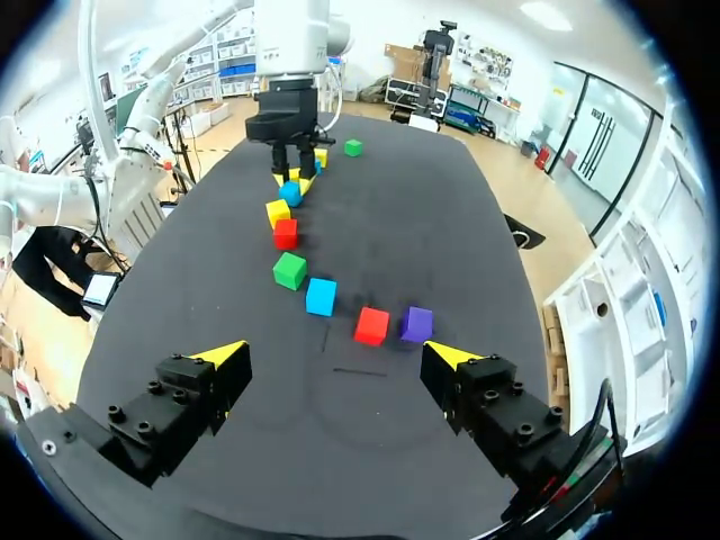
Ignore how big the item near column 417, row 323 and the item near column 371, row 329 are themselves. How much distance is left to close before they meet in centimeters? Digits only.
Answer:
1.9
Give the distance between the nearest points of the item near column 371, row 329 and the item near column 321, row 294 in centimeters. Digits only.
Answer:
3.0
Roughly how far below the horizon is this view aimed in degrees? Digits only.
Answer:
53
